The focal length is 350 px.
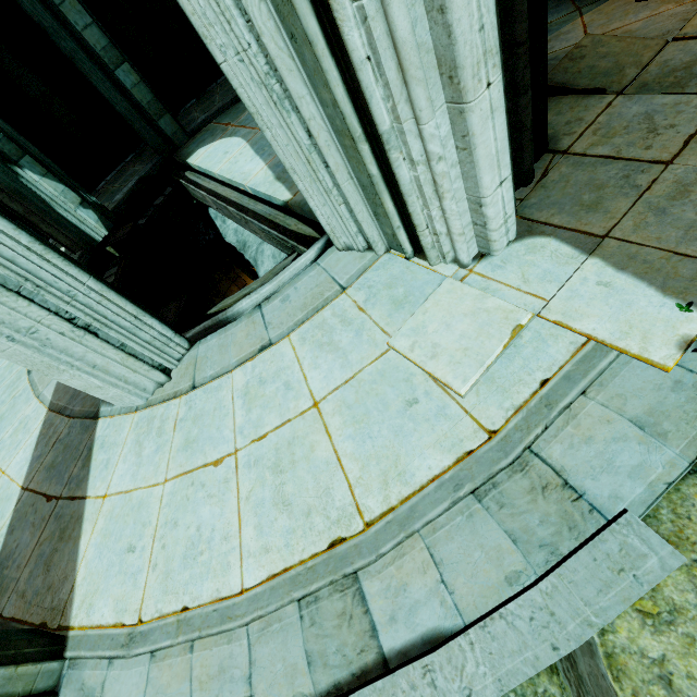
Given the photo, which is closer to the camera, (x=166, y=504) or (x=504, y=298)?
(x=504, y=298)

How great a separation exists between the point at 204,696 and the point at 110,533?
1775 mm

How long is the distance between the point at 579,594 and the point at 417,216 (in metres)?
2.52

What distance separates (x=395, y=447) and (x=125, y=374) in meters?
3.13

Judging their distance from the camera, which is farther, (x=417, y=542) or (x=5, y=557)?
(x=5, y=557)

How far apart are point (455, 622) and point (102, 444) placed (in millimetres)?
4093

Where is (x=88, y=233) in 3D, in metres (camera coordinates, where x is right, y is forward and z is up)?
(-6.17, 8.28, 2.73)

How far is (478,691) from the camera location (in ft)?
5.29

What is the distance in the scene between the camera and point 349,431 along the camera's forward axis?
271cm

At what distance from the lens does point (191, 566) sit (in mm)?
2723

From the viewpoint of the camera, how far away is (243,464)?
3006 mm

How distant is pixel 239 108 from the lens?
909 cm

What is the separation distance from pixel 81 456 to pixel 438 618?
429cm

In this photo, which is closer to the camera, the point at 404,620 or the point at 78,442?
the point at 404,620

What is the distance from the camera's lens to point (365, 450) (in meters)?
2.57

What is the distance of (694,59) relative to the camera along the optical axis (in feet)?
10.1

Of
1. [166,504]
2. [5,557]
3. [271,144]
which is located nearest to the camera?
[271,144]

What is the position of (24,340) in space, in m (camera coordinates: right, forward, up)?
(-2.93, 3.15, 0.07)

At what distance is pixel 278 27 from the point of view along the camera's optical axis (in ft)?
7.02

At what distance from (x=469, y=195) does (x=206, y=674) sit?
3747 millimetres

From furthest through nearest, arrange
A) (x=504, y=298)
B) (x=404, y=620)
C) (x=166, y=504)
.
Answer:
(x=166, y=504) → (x=504, y=298) → (x=404, y=620)

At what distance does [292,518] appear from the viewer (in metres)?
2.55

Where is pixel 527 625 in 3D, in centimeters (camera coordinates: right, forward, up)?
(85, 165, -131)
